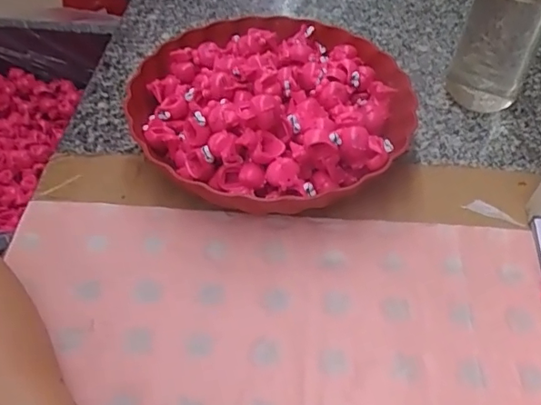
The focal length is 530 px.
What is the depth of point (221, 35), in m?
0.421
